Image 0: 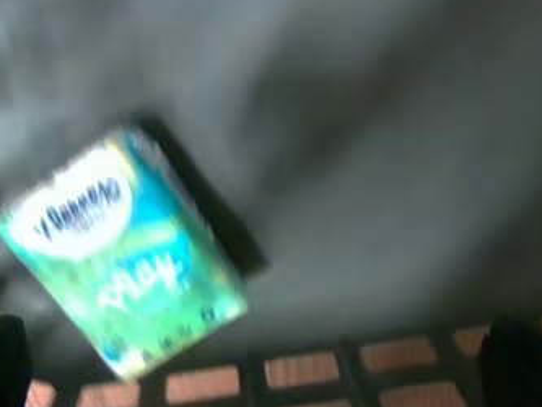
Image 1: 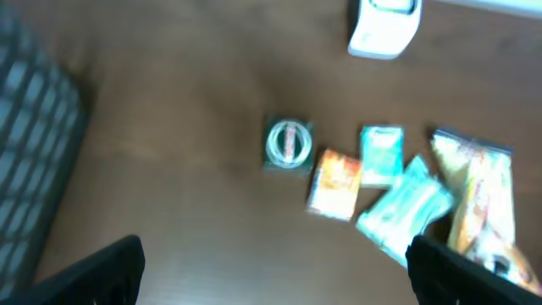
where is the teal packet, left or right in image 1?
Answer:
right
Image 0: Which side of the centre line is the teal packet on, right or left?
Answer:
left
